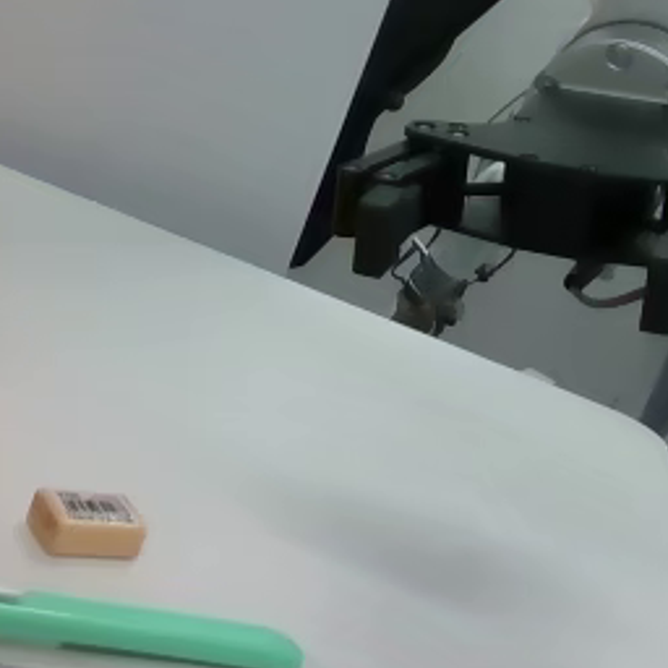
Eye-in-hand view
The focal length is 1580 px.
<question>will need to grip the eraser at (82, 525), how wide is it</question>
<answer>About 0.020 metres.</answer>
